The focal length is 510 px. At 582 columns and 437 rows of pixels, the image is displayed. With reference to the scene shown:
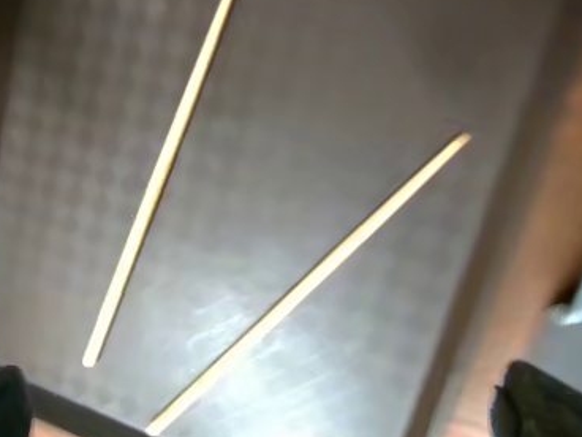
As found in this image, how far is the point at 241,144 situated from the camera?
0.263 meters

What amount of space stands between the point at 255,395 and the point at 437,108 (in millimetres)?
177

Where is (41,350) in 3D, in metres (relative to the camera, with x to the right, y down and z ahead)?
(-0.156, 0.083, 0.310)

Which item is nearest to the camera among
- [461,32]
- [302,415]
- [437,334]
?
[461,32]

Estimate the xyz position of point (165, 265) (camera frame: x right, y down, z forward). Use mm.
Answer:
(-70, 26, 283)

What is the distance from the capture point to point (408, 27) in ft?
0.785

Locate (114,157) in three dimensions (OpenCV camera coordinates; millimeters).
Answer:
(-98, -34, 278)

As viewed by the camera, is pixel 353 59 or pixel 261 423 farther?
pixel 261 423

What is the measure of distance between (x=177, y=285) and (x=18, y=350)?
12.4 centimetres

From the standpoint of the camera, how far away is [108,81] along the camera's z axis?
10.70 inches

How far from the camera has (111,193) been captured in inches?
11.11

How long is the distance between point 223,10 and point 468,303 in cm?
18.7

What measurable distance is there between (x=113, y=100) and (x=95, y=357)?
152 millimetres

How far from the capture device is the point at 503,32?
0.232 m

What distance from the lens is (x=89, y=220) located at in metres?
0.288

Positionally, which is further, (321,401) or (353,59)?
(321,401)

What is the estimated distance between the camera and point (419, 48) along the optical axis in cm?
24.0

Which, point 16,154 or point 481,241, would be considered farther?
point 16,154

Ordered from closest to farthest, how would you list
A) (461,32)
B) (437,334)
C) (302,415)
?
1. (461,32)
2. (437,334)
3. (302,415)

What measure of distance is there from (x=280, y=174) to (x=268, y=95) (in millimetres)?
40

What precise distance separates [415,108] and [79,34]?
0.181 meters

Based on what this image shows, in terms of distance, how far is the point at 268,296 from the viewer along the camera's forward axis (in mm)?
273

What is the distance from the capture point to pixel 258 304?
0.903ft
